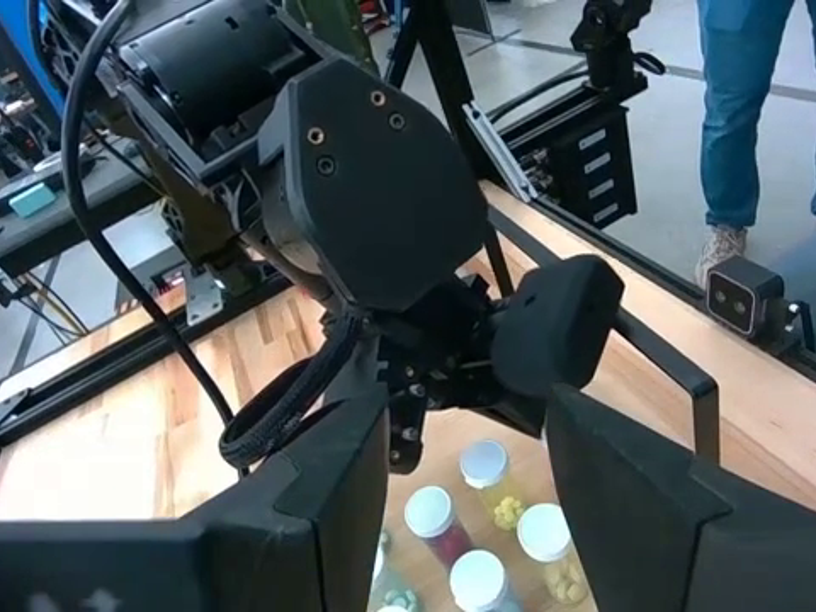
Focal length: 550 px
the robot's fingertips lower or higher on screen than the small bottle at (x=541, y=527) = Higher
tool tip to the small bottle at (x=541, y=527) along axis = 4.5 in
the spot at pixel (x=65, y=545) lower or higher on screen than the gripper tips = Lower
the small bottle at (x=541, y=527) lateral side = Right
